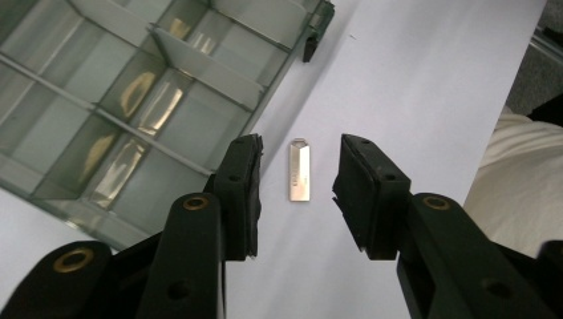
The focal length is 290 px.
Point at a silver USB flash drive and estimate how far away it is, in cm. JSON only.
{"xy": [299, 160], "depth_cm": 18.3}
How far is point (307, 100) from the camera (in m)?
0.191
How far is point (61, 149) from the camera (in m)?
0.167
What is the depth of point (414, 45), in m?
0.208
